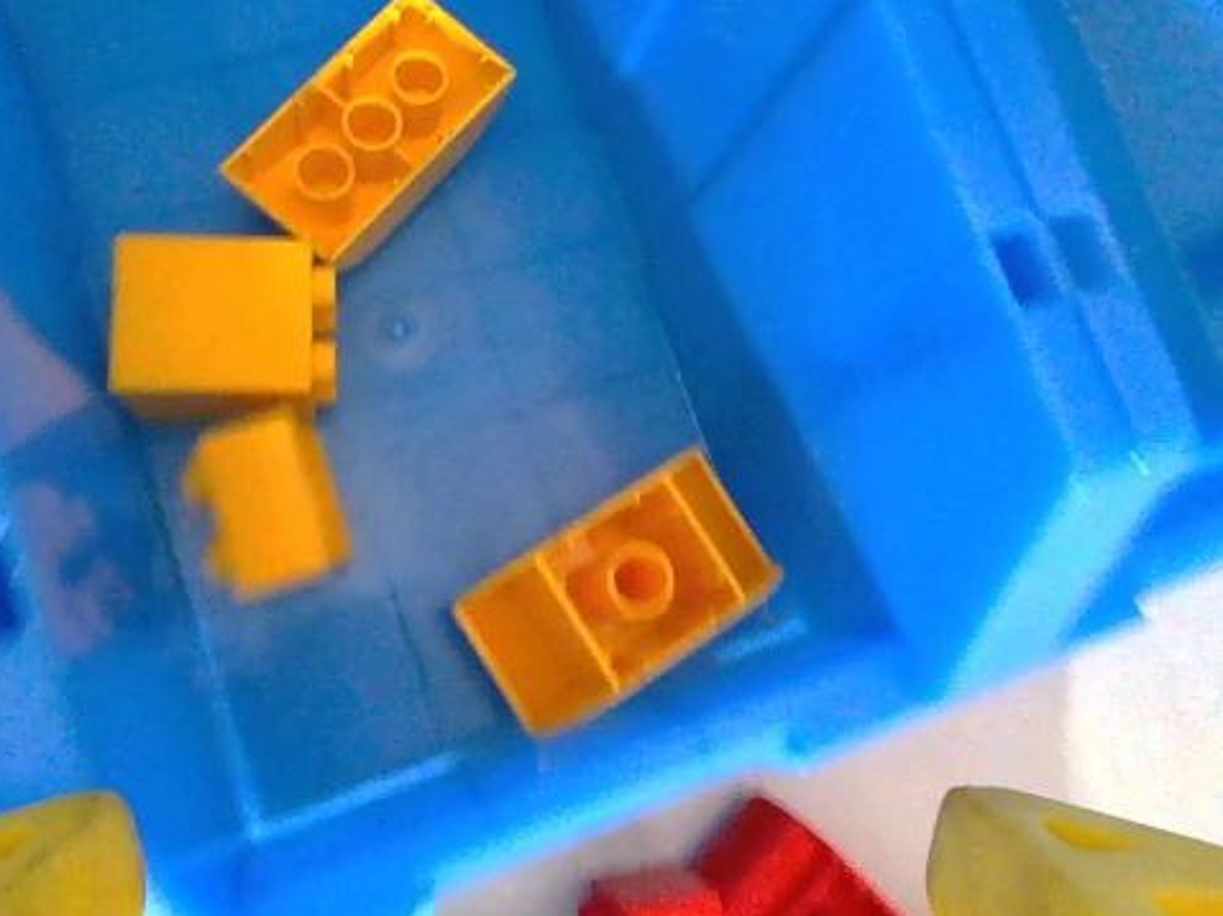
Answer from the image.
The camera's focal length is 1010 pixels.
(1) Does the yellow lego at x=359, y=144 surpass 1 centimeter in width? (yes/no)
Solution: Yes.
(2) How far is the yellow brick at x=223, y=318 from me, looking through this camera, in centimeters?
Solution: Roughly 19.9 centimeters.
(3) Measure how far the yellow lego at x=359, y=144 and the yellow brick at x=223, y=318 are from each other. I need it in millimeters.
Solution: Roughly 51 millimeters.
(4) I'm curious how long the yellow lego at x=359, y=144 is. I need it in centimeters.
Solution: Roughly 6.1 centimeters.
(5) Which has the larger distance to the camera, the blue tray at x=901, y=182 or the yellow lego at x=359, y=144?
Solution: The yellow lego.
